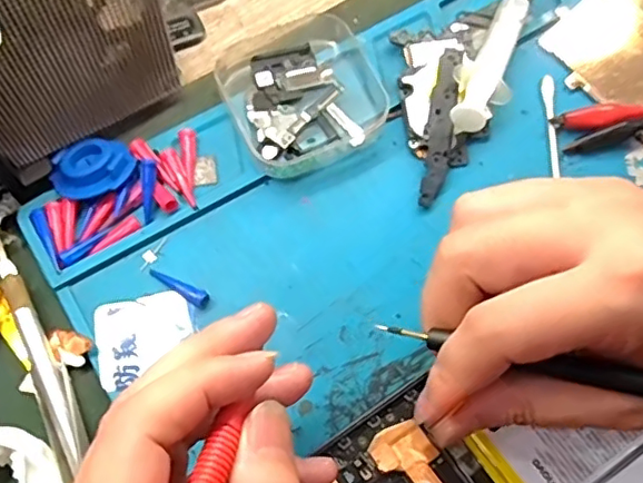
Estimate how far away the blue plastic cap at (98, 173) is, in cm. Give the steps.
Opposite edges: (51, 168), (136, 168)
Actual span ≈ 3.5 cm
Apparent span = 136 - 51 = 85 px
Focal length ≈ 630 px
Depth = focal length · actual span / apparent span = 630 · 3.5 / 85 = 25.9 cm
